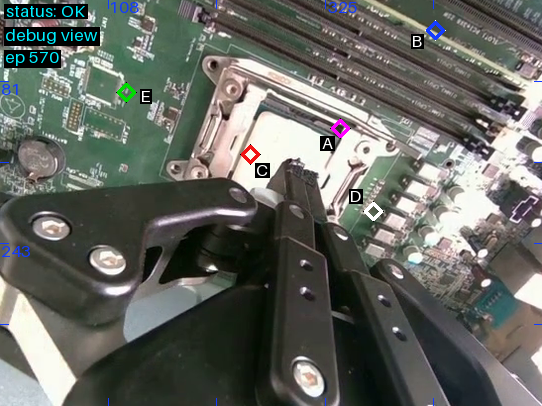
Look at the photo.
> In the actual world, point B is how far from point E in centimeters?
14.3
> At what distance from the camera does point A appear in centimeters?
18.9
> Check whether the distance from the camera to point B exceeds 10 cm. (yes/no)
Yes
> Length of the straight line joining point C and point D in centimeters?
7.5
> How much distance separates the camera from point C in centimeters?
19.1
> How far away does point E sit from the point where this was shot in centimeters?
18.7
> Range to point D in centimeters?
21.3
